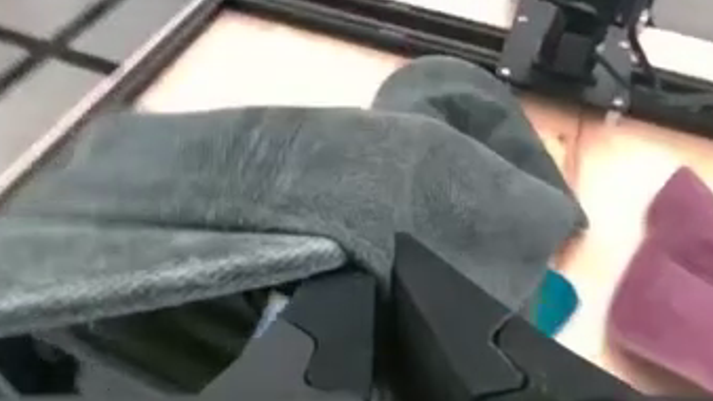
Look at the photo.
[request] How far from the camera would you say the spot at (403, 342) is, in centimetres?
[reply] Around 8.4 cm
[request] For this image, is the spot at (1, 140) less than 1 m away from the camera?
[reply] No
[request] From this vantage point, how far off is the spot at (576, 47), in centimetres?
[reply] Around 64.6 cm
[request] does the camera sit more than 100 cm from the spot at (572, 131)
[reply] No
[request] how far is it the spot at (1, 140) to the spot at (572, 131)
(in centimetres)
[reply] Around 164.0 cm
